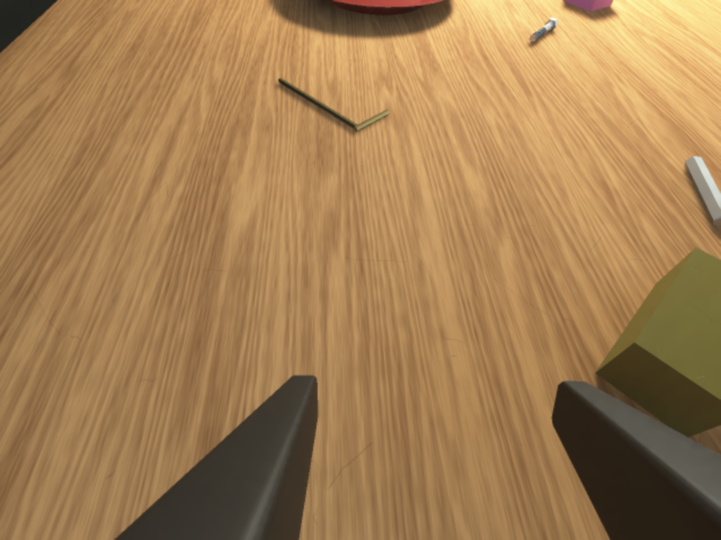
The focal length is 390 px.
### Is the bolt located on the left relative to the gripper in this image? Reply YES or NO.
NO

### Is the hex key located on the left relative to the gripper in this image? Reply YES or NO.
YES

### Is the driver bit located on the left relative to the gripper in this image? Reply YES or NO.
NO

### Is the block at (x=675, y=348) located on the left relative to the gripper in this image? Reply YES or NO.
NO

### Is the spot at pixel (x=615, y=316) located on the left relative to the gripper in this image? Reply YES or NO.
NO

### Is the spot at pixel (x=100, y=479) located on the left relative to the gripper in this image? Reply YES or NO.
YES

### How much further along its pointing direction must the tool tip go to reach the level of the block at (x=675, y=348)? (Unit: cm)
3.4

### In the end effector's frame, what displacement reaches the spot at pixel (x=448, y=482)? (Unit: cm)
right by 0.9; down by 4.4; forward by 1.3

